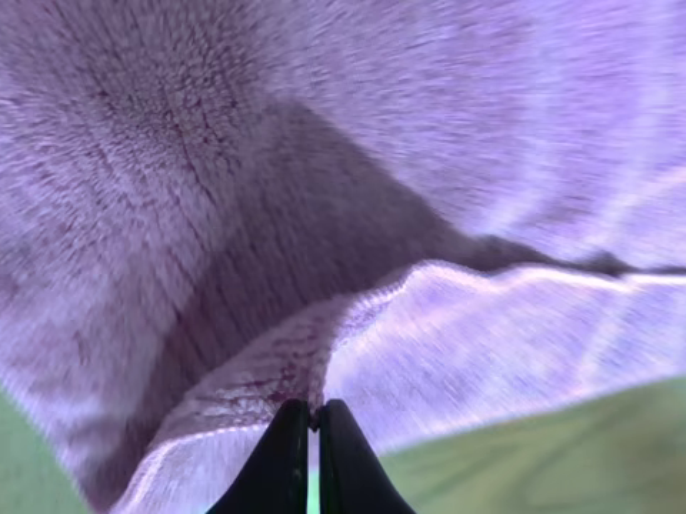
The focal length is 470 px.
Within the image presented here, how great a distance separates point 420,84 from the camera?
0.136 metres

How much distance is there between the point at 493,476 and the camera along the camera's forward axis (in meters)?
0.232

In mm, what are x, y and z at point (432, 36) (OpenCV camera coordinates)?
(24, -61, 130)

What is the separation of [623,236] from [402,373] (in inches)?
3.99

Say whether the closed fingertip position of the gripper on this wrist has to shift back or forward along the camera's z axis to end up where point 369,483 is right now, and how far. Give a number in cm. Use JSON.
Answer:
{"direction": "back", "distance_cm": 3.4}

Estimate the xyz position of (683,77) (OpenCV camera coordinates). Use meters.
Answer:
(0.115, -0.061, 0.164)

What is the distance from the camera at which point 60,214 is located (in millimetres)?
118

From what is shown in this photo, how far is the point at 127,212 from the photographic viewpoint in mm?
124

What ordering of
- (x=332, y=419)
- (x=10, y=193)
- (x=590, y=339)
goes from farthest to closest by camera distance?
1. (x=590, y=339)
2. (x=10, y=193)
3. (x=332, y=419)

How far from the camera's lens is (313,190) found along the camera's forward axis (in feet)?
0.455

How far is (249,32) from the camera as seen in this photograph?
115 mm

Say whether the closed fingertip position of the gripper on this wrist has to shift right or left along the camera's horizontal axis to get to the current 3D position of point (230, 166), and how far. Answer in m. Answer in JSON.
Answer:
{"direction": "left", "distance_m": 0.024}

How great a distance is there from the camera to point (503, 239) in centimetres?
16.9

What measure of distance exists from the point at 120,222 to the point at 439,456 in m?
0.169

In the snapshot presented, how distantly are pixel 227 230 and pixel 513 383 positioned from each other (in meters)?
0.141

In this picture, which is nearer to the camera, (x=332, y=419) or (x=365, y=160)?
(x=332, y=419)

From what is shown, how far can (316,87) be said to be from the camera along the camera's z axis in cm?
12.6

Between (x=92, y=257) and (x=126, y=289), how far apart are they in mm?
13

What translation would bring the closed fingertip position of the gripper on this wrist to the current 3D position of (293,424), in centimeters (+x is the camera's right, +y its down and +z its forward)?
(-0.1, -0.5, -1.6)

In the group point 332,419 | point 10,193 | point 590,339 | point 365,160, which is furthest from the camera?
point 590,339

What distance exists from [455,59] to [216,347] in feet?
0.376

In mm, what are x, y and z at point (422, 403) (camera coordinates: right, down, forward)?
(32, 60, 191)

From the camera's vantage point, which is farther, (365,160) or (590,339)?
(590,339)

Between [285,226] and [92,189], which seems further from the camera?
[285,226]

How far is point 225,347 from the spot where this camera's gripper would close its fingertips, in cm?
6.4

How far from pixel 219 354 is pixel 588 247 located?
0.143 metres

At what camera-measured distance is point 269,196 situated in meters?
0.135
